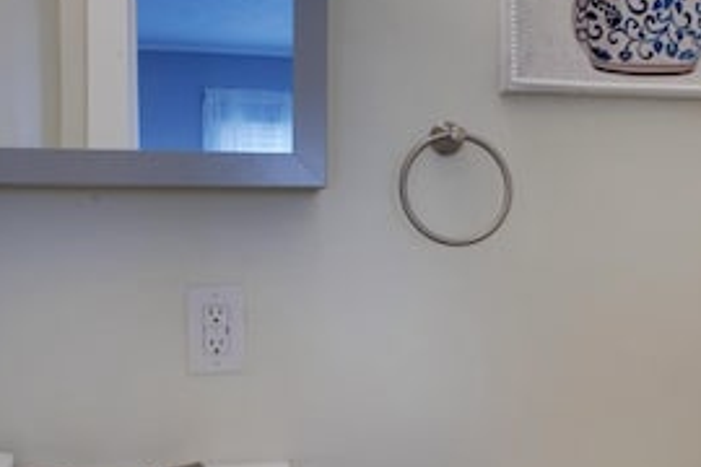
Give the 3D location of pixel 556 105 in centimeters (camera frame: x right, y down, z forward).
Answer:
(32, -20, 130)

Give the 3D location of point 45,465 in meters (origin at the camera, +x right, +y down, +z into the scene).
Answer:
(-0.42, 0.32, 1.23)

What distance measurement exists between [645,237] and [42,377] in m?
0.92

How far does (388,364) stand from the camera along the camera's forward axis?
50.5 inches

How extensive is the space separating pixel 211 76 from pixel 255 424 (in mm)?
502

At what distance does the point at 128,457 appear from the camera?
1.24 m

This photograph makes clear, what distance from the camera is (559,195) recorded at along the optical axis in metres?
1.31

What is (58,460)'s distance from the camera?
1.23 meters

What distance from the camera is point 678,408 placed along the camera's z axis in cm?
136

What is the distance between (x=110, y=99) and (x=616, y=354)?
850 millimetres

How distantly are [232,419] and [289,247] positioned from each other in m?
0.26

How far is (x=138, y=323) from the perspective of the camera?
123 cm

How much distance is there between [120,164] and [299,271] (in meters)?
0.30

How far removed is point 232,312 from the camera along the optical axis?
48.9 inches

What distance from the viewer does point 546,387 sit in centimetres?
132

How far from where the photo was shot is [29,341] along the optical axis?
1.21 m

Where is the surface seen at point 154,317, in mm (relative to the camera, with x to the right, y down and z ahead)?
(-277, 118, 1234)

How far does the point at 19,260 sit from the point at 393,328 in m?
0.54
